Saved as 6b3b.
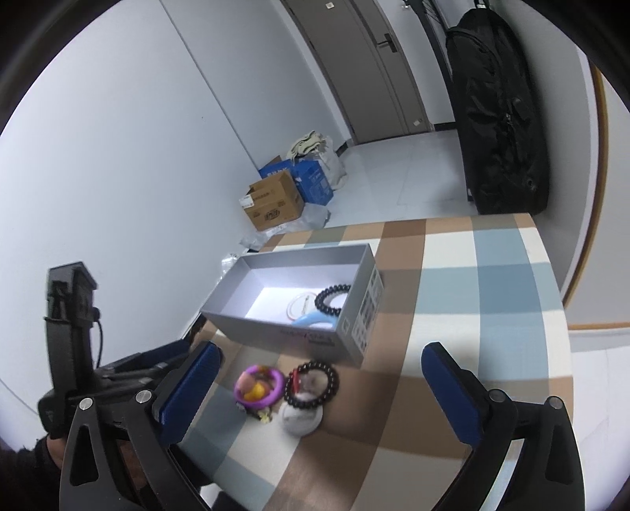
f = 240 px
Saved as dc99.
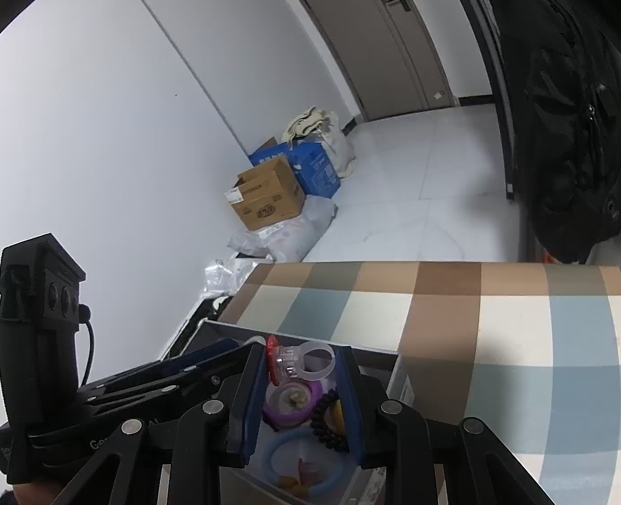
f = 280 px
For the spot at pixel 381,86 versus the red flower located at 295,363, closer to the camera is the red flower located at 295,363.
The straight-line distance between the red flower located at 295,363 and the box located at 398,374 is 0.06m.
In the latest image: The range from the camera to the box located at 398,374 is 0.13m.
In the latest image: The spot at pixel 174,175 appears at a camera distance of 0.99m.
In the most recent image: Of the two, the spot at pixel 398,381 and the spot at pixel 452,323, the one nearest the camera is the spot at pixel 398,381.
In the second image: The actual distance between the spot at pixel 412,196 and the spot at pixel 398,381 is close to 1.10m.
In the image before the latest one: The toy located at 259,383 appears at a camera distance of 0.20m.
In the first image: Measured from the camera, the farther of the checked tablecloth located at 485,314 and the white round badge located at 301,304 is the white round badge.
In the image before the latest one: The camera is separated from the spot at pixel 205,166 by 1.04m.
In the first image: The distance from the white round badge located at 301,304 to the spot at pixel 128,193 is 0.96m.
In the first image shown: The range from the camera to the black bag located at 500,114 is 0.24m.
